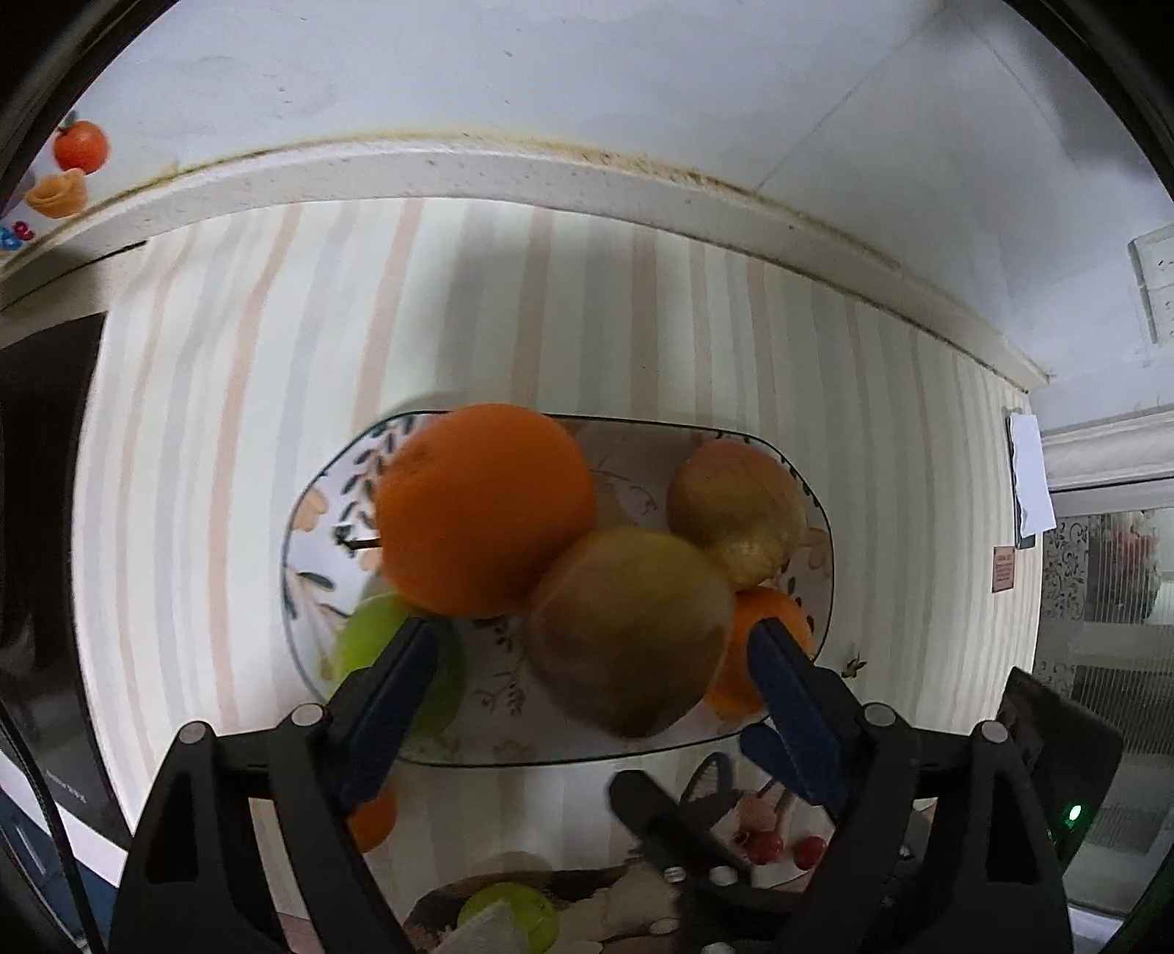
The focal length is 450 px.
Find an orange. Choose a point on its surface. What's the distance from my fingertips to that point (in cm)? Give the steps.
Where the fingertips would meet: pixel (589, 615), depth ~ 13.1 cm
Orange: pixel (491, 492), depth ~ 13.6 cm
Ahead = object depth - fingertip depth = 13.6 - 13.1 = 0.5 cm
Right of the fingertips ~ -3.0 cm
Down from the fingertips ~ -3.6 cm
Distance = sqrt(ahead**2 + right**2 + down**2) = sqrt(0.5**2 + (-3.0)**2 + (-3.6)**2) = 4.7 cm
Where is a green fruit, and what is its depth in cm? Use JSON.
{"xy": [376, 617], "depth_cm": 15.0}
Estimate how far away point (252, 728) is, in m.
0.168
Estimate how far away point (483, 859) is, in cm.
19.1
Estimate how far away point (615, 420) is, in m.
0.203
